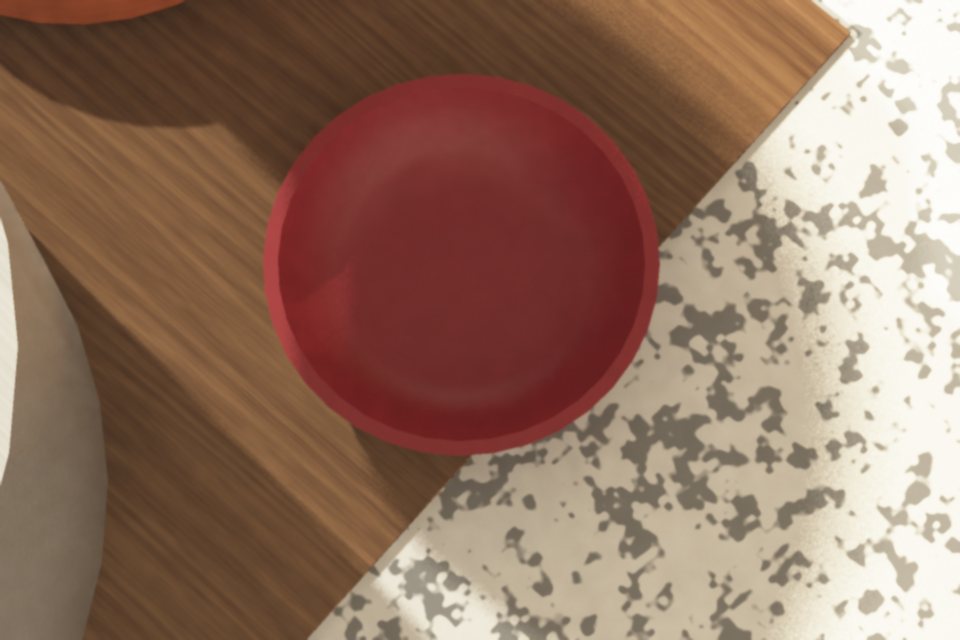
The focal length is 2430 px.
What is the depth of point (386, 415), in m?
0.491
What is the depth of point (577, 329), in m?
0.504
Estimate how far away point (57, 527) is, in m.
0.441
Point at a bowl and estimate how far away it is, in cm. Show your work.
Location: (461, 264)
Edge pixels: (324, 401), (598, 127)
Size in pixels = sqrt((598 - 324)**2 + (401 - 127)**2) = 387 px
Actual size ~ 8.0 cm
Depth = focal length * actual size / size in pixels = 2430 * 8.0 / 387 = 50.2 cm
